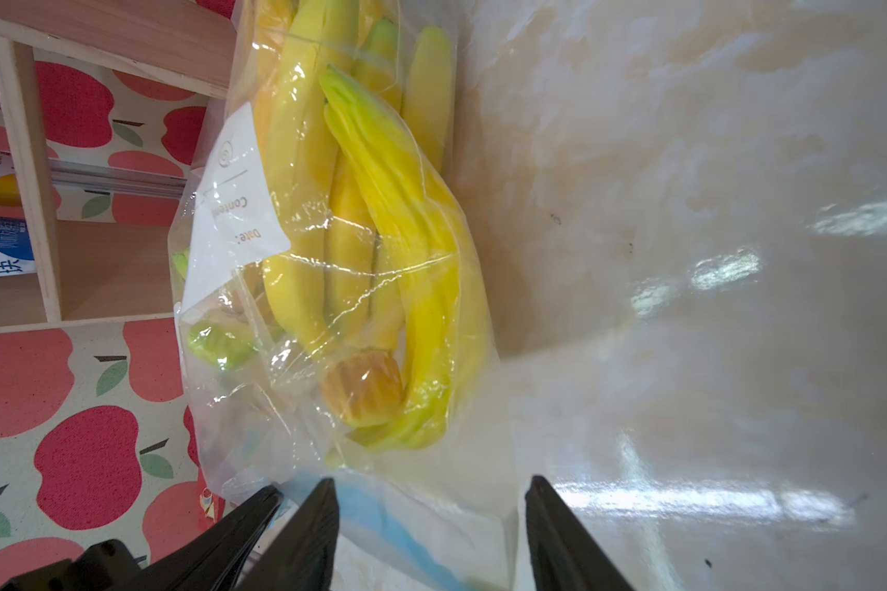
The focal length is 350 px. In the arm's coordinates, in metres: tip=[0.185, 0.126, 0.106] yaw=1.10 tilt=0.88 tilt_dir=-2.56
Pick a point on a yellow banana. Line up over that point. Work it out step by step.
Yellow banana: at (299, 154)
Spot straight below the gripper: (582, 405)
Gap right in the picture ≈ -0.080 m
Gap up in the picture ≈ 0.104 m
Picture right, in the arm's axes = (cos(yaw), sin(yaw)) = (cos(1.10), sin(1.10)) = (0.454, 0.891)
Picture up, in the arm's axes = (-sin(yaw), cos(yaw)) = (-0.891, 0.454)
Move = gap right × picture right + gap up × picture up = -0.080 × (0.454, 0.891) + 0.104 × (-0.891, 0.454) = (-0.129, -0.024) m
Target = tip + move = (0.185, 0.126) + (-0.129, -0.024) = (0.056, 0.102) m
Distance to move = √((-0.129)² + (-0.024)²) = 0.131 m
Lined up to begin with (within 0.02 m)? 0.131 ≥ 0.02, so no
